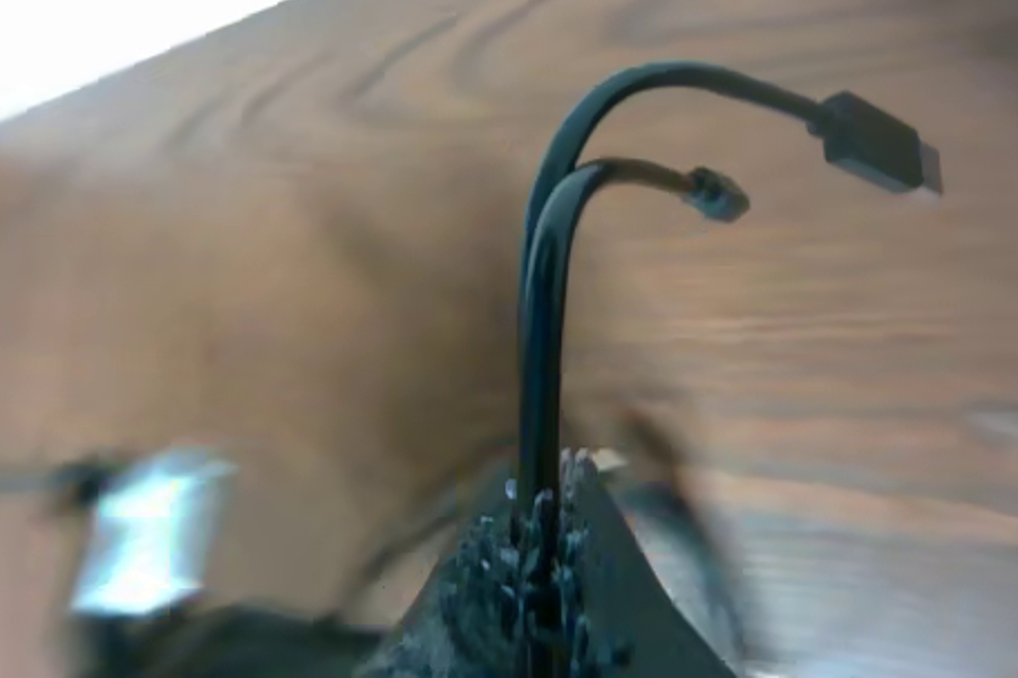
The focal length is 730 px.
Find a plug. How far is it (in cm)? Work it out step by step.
Location: (873, 148)
Endpoints: (826, 121), (930, 173)
Span in the image = sqrt((930 - 826)^2 + (173 - 121)^2) = 116 px
Actual span ≈ 4.7 cm
Distance = focal length * actual span / span in the image = 730 * 4.7 / 116 = 29.6 cm
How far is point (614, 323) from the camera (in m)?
0.353
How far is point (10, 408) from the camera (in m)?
0.656
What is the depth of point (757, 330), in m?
0.316
